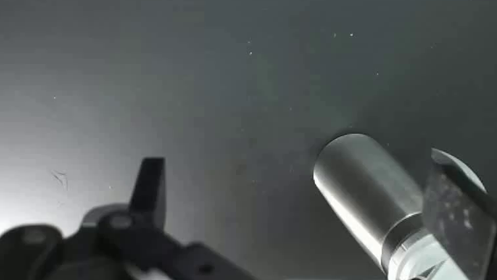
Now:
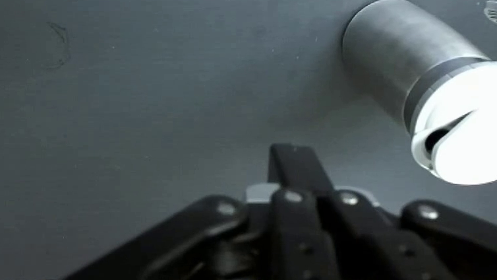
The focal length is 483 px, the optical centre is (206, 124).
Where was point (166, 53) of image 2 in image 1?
hidden
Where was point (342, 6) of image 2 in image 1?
[314, 138]
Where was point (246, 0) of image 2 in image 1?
[228, 141]
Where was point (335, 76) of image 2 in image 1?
[309, 199]
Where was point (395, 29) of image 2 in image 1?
[362, 174]
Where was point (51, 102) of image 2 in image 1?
hidden
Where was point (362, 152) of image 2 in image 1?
[338, 261]
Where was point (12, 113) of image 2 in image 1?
hidden
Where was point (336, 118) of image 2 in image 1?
[313, 234]
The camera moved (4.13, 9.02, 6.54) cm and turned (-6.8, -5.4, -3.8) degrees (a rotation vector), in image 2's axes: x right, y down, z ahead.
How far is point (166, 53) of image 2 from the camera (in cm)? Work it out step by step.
Same point in image 1: hidden, so can't triangulate
Estimated depth: about 56.6 cm
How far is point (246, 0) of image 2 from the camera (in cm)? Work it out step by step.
Same point in image 1: (228, 141)
Lens distortion: small
With the camera's turn undone = (228, 141) rotated by (6.8, 5.4, 3.8) degrees = (275, 86)
Parallax in y = 86 - 0 = 86 px
Pixels from centre = 86 - 124 = -38 px
Depth = (focal length * move down - pixels from centre * move ahead) / parallax = (483 * 9.02 - (-38) * 6.54) / 86 = (4356.66 - (-248.52)) / 86 = 4605.18 / 86 = 53.5 cm
